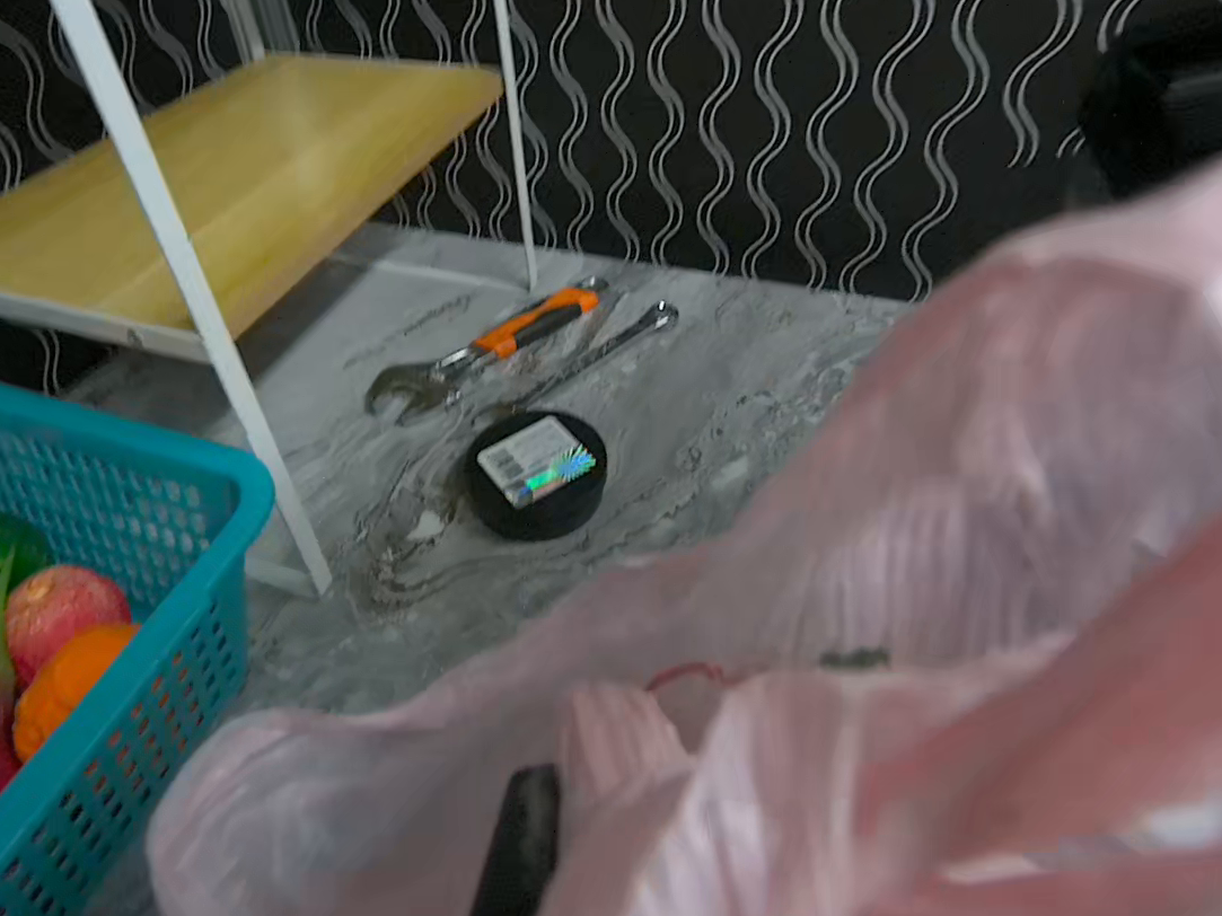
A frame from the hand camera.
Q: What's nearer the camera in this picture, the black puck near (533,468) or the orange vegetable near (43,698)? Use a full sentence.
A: Of the black puck near (533,468) and the orange vegetable near (43,698), the camera is closer to the orange vegetable.
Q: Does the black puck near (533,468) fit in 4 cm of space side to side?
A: Nope
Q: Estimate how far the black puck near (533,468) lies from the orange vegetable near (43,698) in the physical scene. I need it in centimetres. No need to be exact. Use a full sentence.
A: The Euclidean distance from the orange vegetable near (43,698) to the black puck near (533,468) measures 24 cm.
